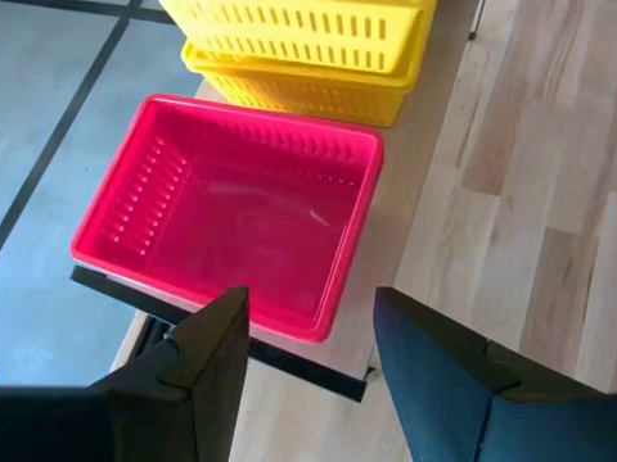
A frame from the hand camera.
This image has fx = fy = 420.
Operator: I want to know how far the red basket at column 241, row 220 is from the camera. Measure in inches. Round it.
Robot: Approximately 11 inches
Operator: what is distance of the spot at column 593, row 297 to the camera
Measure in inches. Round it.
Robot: Approximately 15 inches
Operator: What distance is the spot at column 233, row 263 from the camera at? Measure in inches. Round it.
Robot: Approximately 11 inches
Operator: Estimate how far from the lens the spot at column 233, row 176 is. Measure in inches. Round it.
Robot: Approximately 12 inches
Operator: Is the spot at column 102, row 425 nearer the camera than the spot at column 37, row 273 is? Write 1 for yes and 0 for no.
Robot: 1
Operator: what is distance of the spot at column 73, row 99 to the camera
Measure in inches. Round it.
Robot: Approximately 66 inches
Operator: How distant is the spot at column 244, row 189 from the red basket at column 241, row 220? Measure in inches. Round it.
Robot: Approximately 1 inch
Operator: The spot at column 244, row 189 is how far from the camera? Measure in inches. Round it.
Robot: Approximately 11 inches
